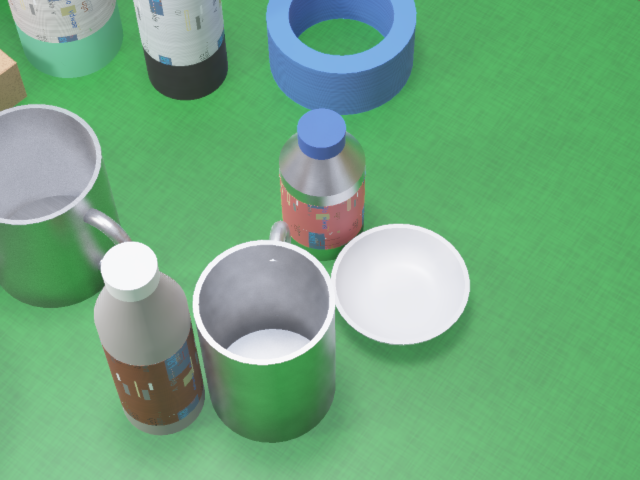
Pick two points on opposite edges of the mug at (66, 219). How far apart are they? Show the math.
Actual size ≈ 13.2 cm
Edge pixels: (66, 110), (66, 305)
Apparent size = 305 - 110 = 195 px
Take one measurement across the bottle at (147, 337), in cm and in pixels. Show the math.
Actual size ≈ 5.1 cm
Edge pixels: (103, 347), (192, 328)
Apparent size = sqrt((192 - 103)^2 + (347 - 328)^2) = 91 px
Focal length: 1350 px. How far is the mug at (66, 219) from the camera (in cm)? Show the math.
Depth = focal length * actual size / apparent size = 1350 * 13.2 / 195 = 91.4 cm
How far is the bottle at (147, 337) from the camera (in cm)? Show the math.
Depth = focal length * actual size / apparent size = 1350 * 5.1 / 91 = 75.7 cm
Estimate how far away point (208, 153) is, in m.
0.964
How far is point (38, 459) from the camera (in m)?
0.843
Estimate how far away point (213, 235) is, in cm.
92.7
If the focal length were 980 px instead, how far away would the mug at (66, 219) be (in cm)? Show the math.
Depth = focal length * actual size / apparent size = 980 * 13.2 / 195 = 66.3 cm
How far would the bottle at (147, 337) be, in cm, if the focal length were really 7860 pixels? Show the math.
Depth = focal length * actual size / apparent size = 7860 * 5.1 / 91 = 440.5 cm
